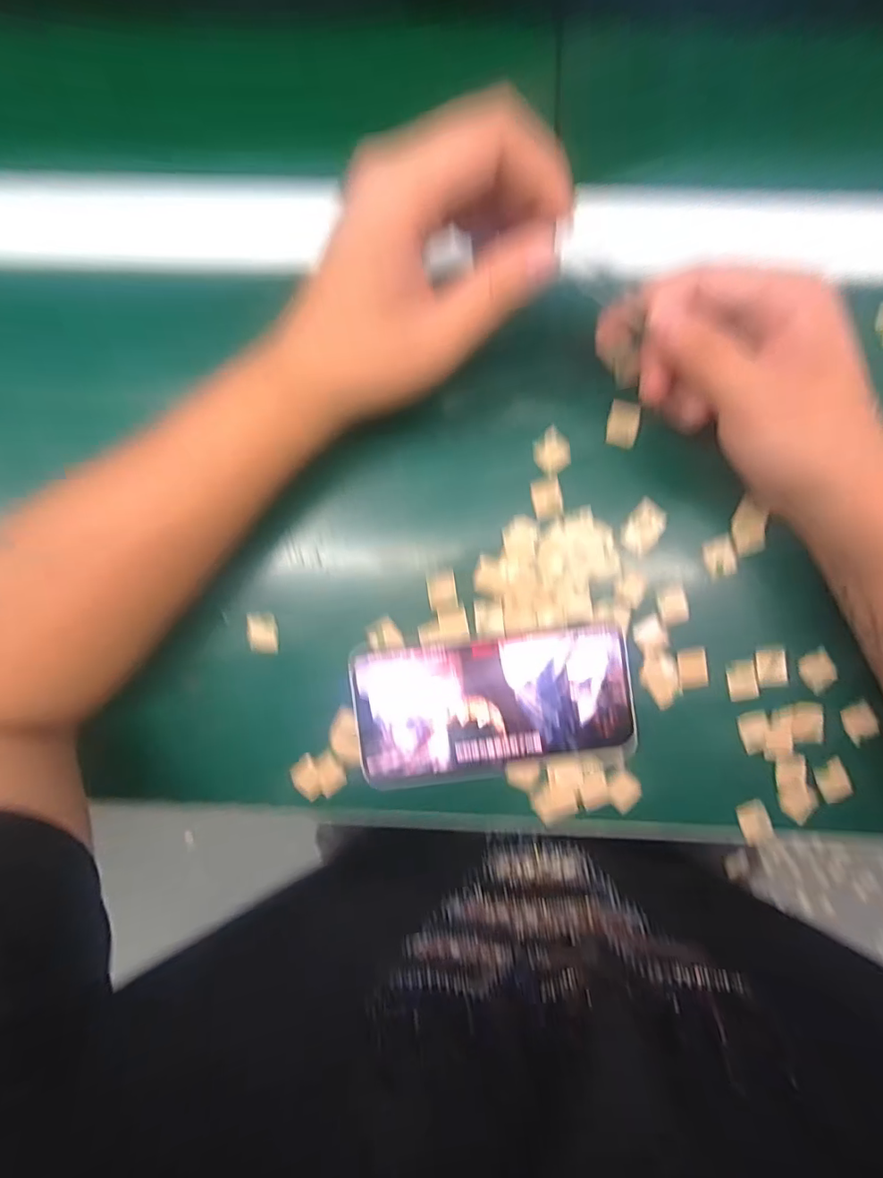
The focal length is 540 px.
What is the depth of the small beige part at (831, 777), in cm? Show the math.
Edge pixels: (826, 761), (847, 798)
True size across the line of sight ≈ 2.3 cm
Apparent size = √((847 - 826)² + (798 - 761)²) = 43 px
Depth = focal length × true size / apparent size = 540 × 2.3 / 43 = 28.9 cm
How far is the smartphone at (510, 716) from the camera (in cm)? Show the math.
Edge pixels: (356, 721), (630, 690)
True size across the line of sight ≈ 14.7 cm
Apparent size = √((630 - 356)² + (721 - 690)²) = 276 px
Depth = focal length × true size / apparent size = 540 × 14.7 / 276 = 28.8 cm
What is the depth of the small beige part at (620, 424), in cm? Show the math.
Edge pixels: (629, 401), (618, 447)
True size across the line of sight ≈ 2.5 cm
Apparent size = √((629 - 618)² + (447 - 401)²) = 47 px
Depth = focal length × true size / apparent size = 540 × 2.5 / 47 = 28.7 cm
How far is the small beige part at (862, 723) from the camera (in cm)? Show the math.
Edge pixels: (851, 704), (869, 740)
True size across the line of sight ≈ 2.2 cm
Apparent size = √((869 - 851)² + (740 - 704)²) = 40 px
Depth = focal length × true size / apparent size = 540 × 2.2 / 40 = 29.7 cm
